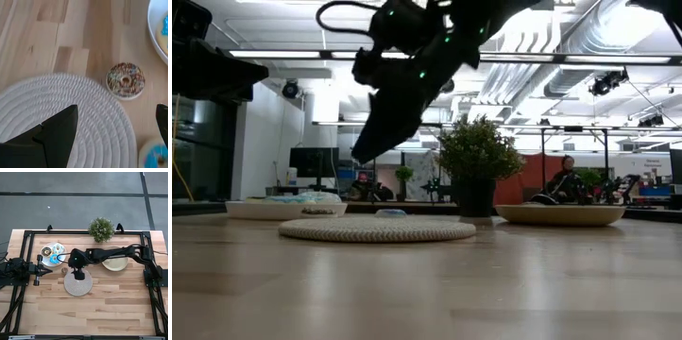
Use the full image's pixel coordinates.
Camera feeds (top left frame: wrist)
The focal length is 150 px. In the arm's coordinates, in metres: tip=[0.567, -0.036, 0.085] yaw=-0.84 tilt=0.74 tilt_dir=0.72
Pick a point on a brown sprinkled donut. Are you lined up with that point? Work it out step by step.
Brown sprinkled donut: at (125, 80)
Going straight down, the gripper lands at: (113, 124)
Offset right in the picture ≈ 0.016 m
Offset up in the picture ≈ 0.053 m
Picture right, in the arm's axes = (cos(yaw), sin(yaw)) = (cos(-0.84), sin(-0.84)) = (0.667, -0.745)
Picture up, in the arm's axes = (-sin(yaw), cos(yaw)) = (0.745, 0.667)
Move = offset right * picture right + offset up * picture up = 0.016 * (0.667, -0.745) + 0.053 * (0.745, 0.667) = (0.050, 0.023) m
Target = tip + move = (0.567, -0.036) + (0.050, 0.023) = (0.617, -0.013) m
Length of the move = sqrt(0.050^2 + 0.023^2) = 0.055 m
Lined up (within 0.02 m)? 0.055 >= 0.02, so no
